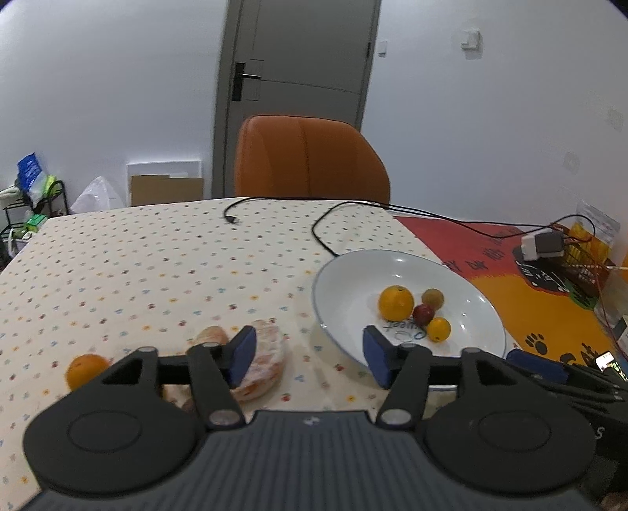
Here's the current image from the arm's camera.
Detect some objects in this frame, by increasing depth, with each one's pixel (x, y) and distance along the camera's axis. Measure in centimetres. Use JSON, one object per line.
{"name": "orange fruit", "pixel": [83, 368], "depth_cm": 15.5}
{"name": "pink round object", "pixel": [266, 368], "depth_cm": 21.1}
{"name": "orange fruit", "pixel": [438, 330], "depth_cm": 26.7}
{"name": "orange fruit", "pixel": [396, 303], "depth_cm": 28.6}
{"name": "white plate", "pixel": [346, 290], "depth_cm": 31.6}
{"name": "brown leather chair", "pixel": [278, 156], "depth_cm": 64.6}
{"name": "clear plastic bag", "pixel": [99, 195], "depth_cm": 124.5}
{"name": "gray door", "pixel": [311, 58], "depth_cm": 139.8}
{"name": "cardboard box", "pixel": [146, 190], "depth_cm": 146.7}

